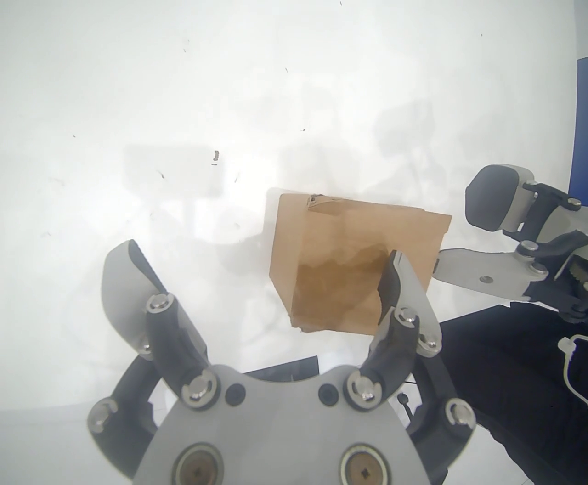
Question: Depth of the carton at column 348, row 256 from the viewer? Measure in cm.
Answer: about 13.0 centimeters

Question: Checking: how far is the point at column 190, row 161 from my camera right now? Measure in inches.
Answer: about 6.8 inches

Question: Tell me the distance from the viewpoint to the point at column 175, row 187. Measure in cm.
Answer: about 17.4 centimeters

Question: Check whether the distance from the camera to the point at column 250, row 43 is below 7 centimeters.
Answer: no

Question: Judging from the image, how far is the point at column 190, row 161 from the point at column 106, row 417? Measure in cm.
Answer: about 16.4 centimeters

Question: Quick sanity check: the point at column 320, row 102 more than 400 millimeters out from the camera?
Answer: no

